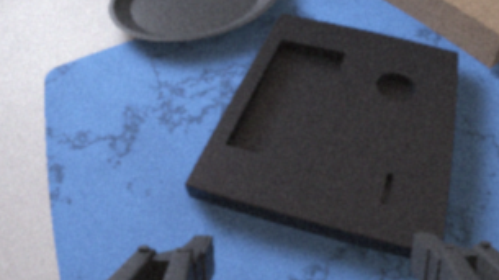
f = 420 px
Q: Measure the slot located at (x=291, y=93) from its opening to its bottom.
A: 0.4 inches.
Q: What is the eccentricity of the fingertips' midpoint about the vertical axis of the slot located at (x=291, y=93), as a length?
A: 5.3 inches.
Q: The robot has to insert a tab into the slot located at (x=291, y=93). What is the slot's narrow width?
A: 2.0 inches.
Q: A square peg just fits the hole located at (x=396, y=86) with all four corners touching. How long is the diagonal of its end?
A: 1.1 inches.
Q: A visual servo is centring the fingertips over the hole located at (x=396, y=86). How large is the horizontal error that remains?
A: 6.1 inches.
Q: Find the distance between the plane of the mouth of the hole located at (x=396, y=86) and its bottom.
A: 0.3 inches.
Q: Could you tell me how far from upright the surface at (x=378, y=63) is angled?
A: 90°.
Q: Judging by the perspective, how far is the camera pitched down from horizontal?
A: 51°.
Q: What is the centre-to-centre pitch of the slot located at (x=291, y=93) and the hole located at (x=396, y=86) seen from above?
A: 2.9 inches.
